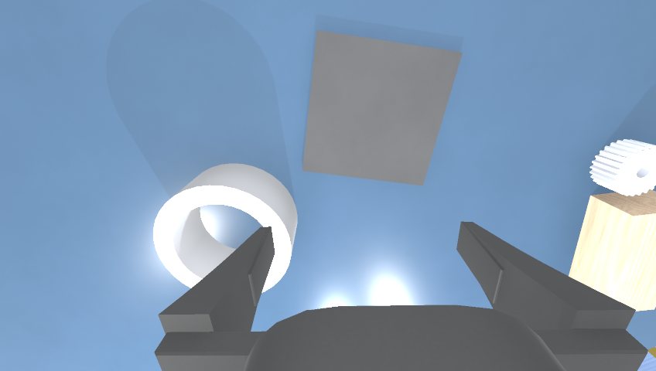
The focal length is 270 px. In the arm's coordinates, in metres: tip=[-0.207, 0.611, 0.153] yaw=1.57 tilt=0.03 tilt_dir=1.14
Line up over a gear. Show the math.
Gear: pixel (626, 167)
Going straight down, the gripper lands at: (346, 156)
Offset right in the picture ≈ 0.218 m
Offset up in the picture ≈ -0.014 m
Picture right, in the arm's axes = (cos(yaw), sin(yaw)) = (cos(1.57), sin(1.57)) = (0.001, 1.000)
Picture up, in the arm's axes = (-sin(yaw), cos(yaw)) = (-1.000, 0.001)
Move = offset right × picture right + offset up × picture up = 0.218 × (0.001, 1.000) + (-0.014) × (-1.000, 0.001) = (0.014, 0.218) m
New position = tip + move = (-0.207, 0.611) + (0.014, 0.218) = (-0.193, 0.829) m
Length of the move = √(0.014² + 0.218²) = 0.218 m
Lined up before moving (within 0.02 m)? 0.218 ≥ 0.02, so no
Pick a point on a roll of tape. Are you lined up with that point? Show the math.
Roll of tape: pixel (230, 188)
Going straight down, the gripper lands at: (346, 156)
Offset right in the picture ≈ -0.085 m
Offset up in the picture ≈ -0.007 m
Picture right, in the arm's axes = (cos(yaw), sin(yaw)) = (cos(1.57), sin(1.57)) = (0.001, 1.000)
Picture up, in the arm's axes = (-sin(yaw), cos(yaw)) = (-1.000, 0.001)
Move = offset right × picture right + offset up × picture up = -0.085 × (0.001, 1.000) + (-0.007) × (-1.000, 0.001) = (0.007, -0.085) m
New position = tip + move = (-0.207, 0.611) + (0.007, -0.085) = (-0.200, 0.526) m
Length of the move = √(0.007² + (-0.085)²) = 0.085 m
Lined up (within 0.02 m)? 0.085 ≥ 0.02, so no
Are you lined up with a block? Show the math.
Block: pixel (619, 248)
Going straight down, the gripper lands at: (346, 156)
Offset right in the picture ≈ 0.225 m
Offset up in the picture ≈ -0.082 m
Picture right, in the arm's axes = (cos(yaw), sin(yaw)) = (cos(1.57), sin(1.57)) = (0.001, 1.000)
Picture up, in the arm's axes = (-sin(yaw), cos(yaw)) = (-1.000, 0.001)
Move = offset right × picture right + offset up × picture up = 0.225 × (0.001, 1.000) + (-0.082) × (-1.000, 0.001) = (0.082, 0.225) m
New position = tip + move = (-0.207, 0.611) + (0.082, 0.225) = (-0.125, 0.836) m
Length of the move = √(0.082² + 0.225²) = 0.239 m
Lined up (within 0.02 m)? 0.239 ≥ 0.02, so no
